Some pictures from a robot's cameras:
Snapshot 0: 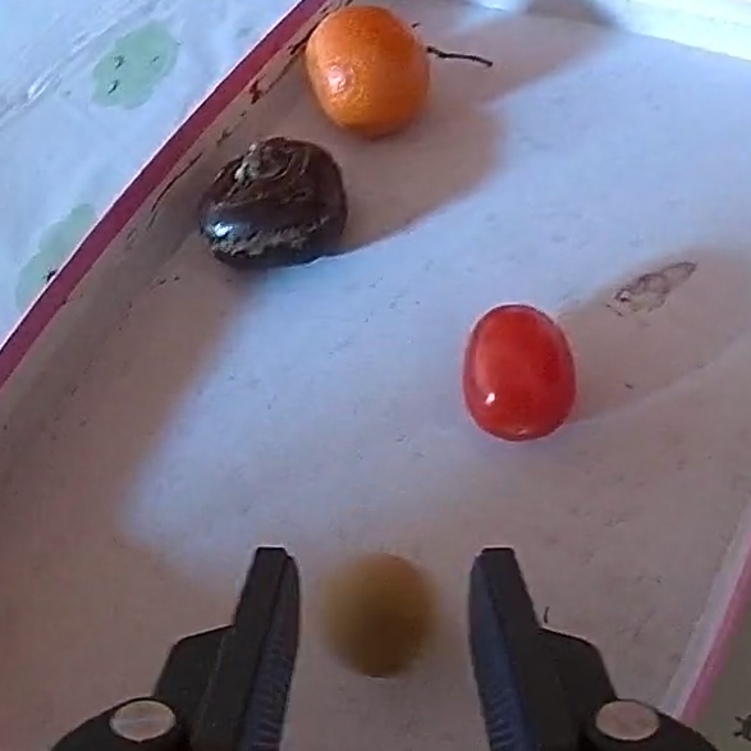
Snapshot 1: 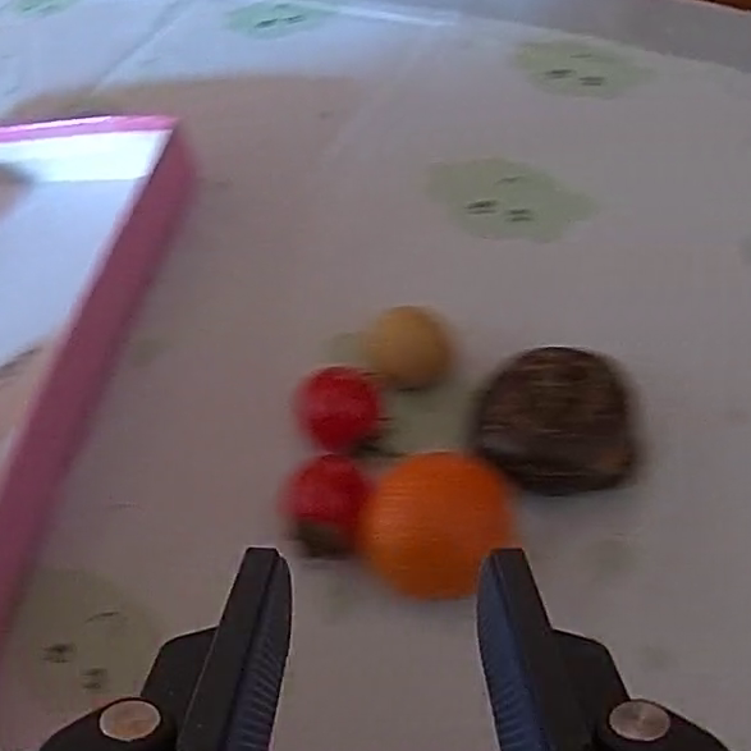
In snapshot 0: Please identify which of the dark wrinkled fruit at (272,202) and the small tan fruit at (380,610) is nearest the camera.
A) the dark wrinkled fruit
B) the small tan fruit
B) the small tan fruit
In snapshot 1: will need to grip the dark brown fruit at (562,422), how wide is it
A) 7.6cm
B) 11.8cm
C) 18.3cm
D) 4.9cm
D) 4.9cm
